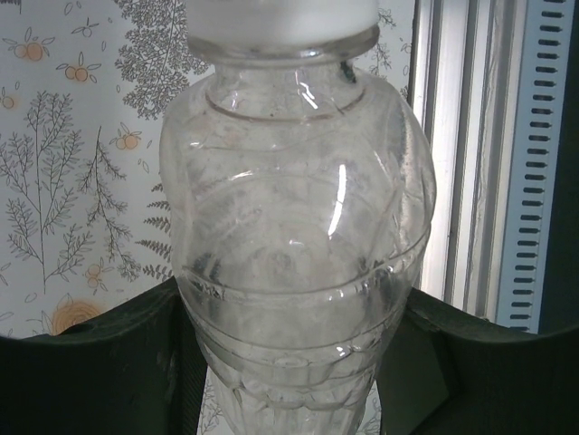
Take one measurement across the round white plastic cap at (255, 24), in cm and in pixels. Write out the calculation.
Actual size ≈ 14.7 cm
Endpoints: (187, 24), (375, 24)
Size in the image = 375 - 187 = 188 px
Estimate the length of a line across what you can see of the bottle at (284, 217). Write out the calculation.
Actual size ≈ 21.5 cm
Endpoints: (171, 217), (431, 217)
Size in the image = 431 - 171 = 260 px
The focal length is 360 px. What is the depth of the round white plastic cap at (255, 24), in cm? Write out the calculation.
Depth = focal length * actual size / size in the image = 360 * 14.7 / 188 = 28.1 cm
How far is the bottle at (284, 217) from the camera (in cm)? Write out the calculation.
Depth = focal length * actual size / size in the image = 360 * 21.5 / 260 = 29.8 cm
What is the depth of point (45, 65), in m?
0.27
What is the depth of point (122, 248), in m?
0.28
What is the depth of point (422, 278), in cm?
30.0
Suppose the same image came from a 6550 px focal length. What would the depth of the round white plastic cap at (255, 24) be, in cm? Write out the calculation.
Depth = focal length * actual size / size in the image = 6550 * 14.7 / 188 = 512.2 cm
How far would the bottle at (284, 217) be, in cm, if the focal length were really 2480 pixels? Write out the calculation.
Depth = focal length * actual size / size in the image = 2480 * 21.5 / 260 = 205.1 cm
